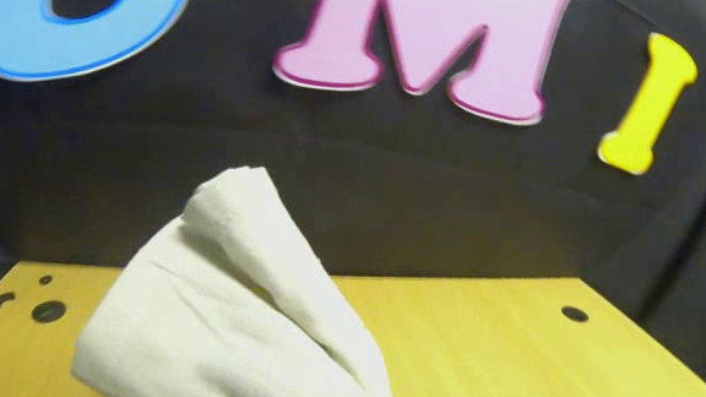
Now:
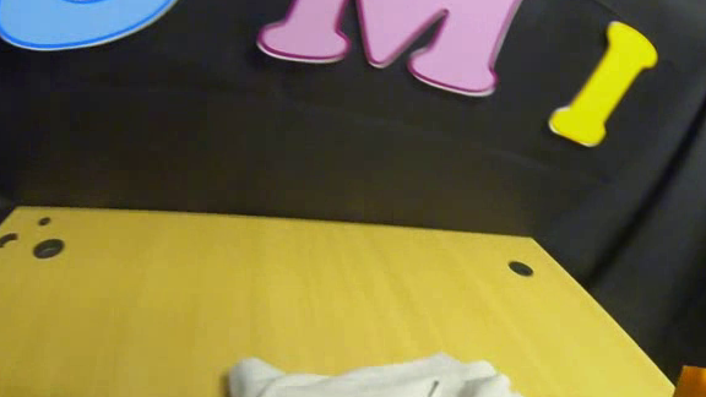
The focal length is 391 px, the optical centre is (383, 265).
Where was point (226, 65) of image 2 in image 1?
[239, 96]
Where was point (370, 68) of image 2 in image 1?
[406, 95]
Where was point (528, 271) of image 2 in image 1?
[583, 316]
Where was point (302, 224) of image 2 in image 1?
[333, 280]
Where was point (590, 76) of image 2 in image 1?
[635, 96]
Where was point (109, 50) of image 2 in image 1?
[105, 79]
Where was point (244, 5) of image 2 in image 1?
[254, 24]
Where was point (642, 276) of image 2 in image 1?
[695, 308]
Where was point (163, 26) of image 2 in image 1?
[163, 49]
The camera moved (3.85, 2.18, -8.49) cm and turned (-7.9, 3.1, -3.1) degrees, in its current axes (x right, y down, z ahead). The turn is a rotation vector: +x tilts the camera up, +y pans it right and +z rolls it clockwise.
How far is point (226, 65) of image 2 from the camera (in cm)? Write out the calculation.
Same point in image 1: (239, 96)
Lens distortion: too large to triangulate
Depth by eye ~ 44.1 cm
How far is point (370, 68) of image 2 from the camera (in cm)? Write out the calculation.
Same point in image 1: (406, 95)
Lens distortion: too large to triangulate
Depth by eye ~ 49.8 cm
